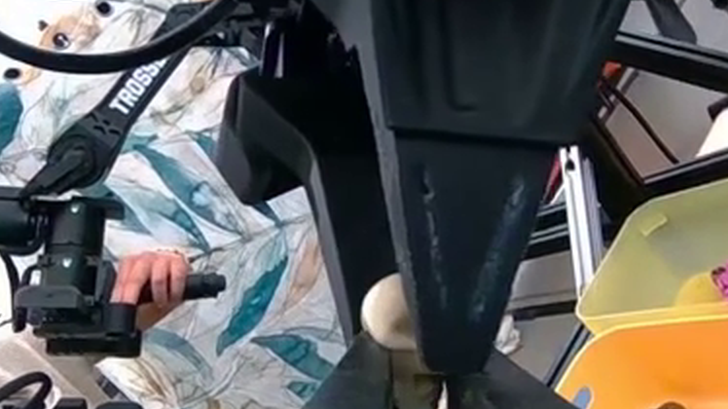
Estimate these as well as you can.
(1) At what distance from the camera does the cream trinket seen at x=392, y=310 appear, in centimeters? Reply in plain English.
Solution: The cream trinket seen at x=392, y=310 lies at roughly 10.3 cm from the camera.
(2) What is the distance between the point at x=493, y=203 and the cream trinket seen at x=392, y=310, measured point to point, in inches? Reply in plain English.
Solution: The distance separating the point at x=493, y=203 and the cream trinket seen at x=392, y=310 is roughly 1.0 in.
